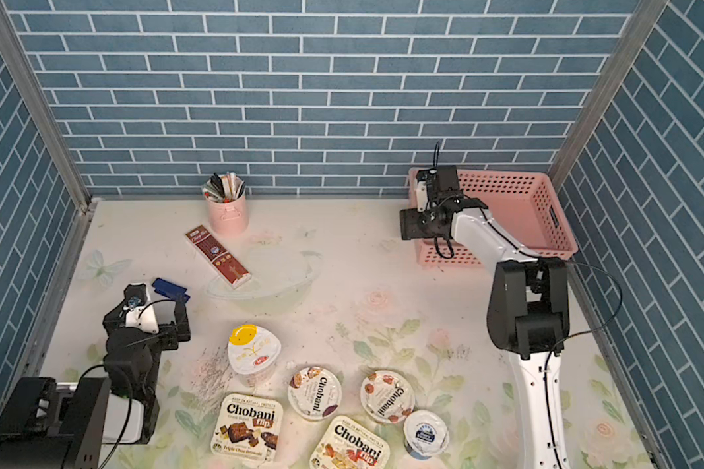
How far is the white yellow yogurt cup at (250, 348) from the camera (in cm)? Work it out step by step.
Real size ≈ 8.5 cm
Endpoints: (232, 365), (267, 330)
Apparent size = √((267 - 232)² + (365 - 330)²) = 49 px
Focal length ≈ 490 px
Distance from the camera = focal length × real size / apparent size = 490 × 8.5 / 49 = 85.0 cm
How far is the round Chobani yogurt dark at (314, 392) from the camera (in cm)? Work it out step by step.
Real size ≈ 9.1 cm
Endpoints: (314, 365), (314, 418)
Apparent size = 418 - 365 = 53 px
Distance from the camera = focal length × real size / apparent size = 490 × 9.1 / 53 = 84.1 cm
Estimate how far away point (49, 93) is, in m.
1.036
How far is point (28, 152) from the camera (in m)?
1.032
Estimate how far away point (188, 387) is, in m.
0.915
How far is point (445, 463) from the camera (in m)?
0.836
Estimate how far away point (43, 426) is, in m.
0.515
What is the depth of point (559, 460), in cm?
66.2
